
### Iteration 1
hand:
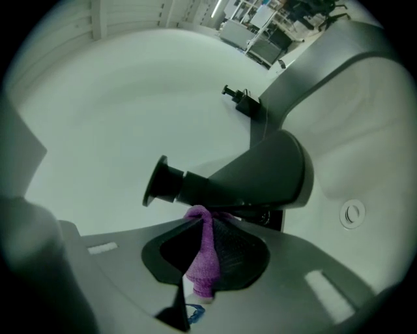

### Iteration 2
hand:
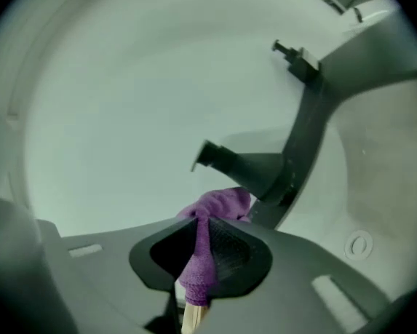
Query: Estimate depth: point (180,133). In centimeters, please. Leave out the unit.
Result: 23.6
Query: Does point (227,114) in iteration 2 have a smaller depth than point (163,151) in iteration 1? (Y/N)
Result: N
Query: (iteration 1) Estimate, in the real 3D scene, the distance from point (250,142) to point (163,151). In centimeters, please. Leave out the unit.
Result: 26.0
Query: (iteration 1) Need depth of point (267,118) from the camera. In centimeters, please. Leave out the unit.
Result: 25.6
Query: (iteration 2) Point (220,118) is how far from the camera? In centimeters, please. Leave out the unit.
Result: 23.7
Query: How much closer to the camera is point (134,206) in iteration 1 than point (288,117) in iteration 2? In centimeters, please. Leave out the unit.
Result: 10.7
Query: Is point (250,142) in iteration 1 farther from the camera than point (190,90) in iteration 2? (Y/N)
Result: Y
